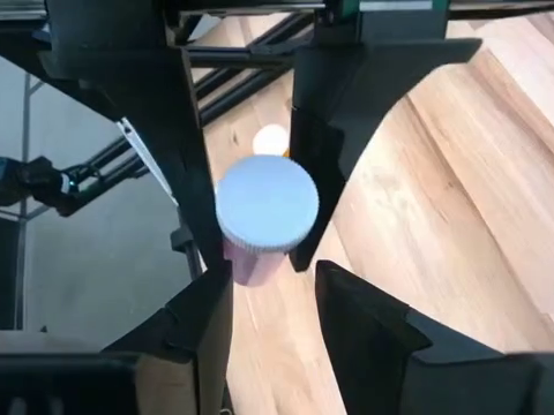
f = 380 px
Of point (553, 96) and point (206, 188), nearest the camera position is point (206, 188).
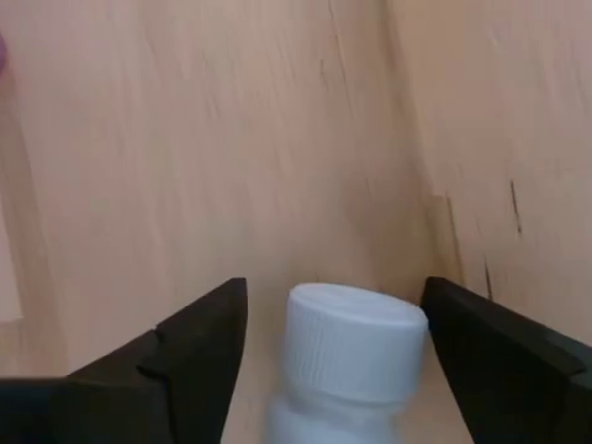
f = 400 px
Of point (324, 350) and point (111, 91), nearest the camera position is point (324, 350).
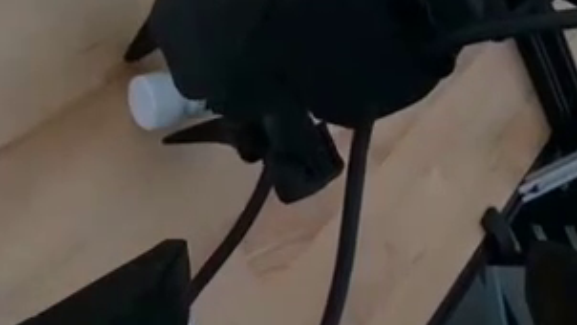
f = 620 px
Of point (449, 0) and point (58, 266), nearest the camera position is point (449, 0).
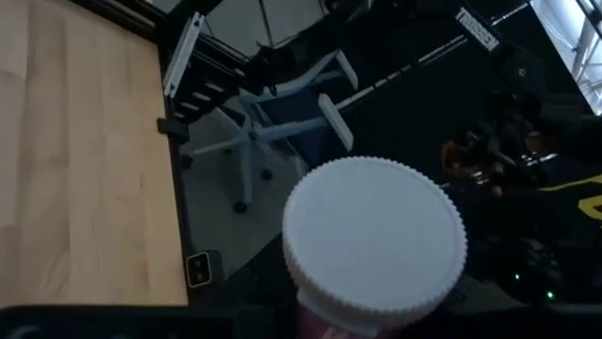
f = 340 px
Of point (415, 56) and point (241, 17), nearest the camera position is point (415, 56).
